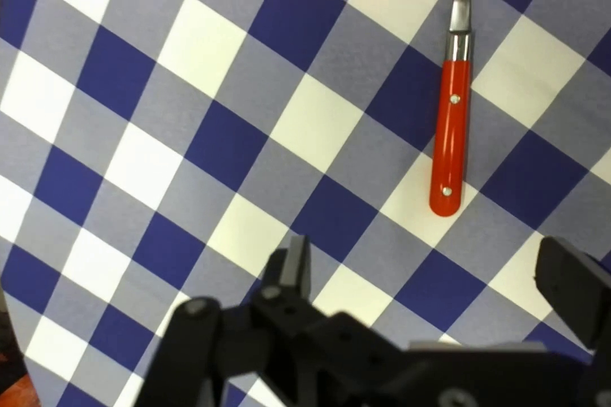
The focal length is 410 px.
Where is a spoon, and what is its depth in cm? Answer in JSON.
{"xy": [456, 107], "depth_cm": 22.3}
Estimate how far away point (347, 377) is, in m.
0.083
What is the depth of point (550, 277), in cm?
15.2
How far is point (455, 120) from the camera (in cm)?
22.4
